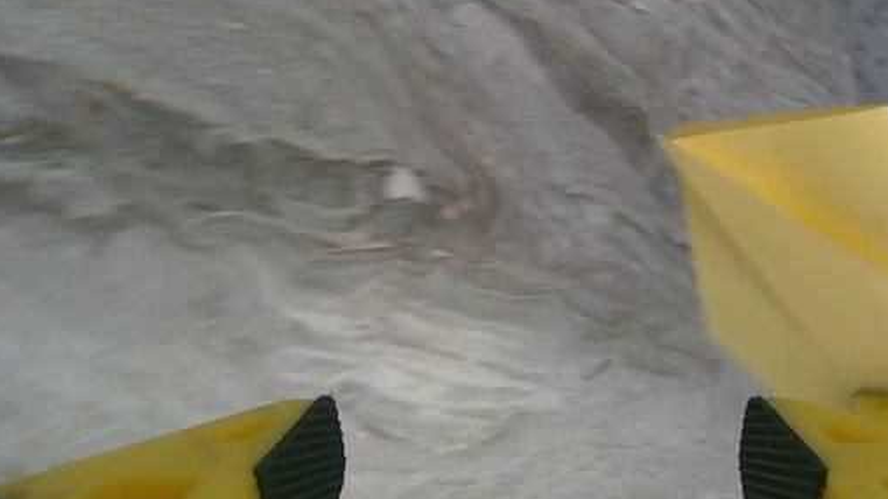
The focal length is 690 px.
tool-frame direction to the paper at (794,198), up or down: down
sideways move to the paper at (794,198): right 94mm
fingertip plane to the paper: 158mm
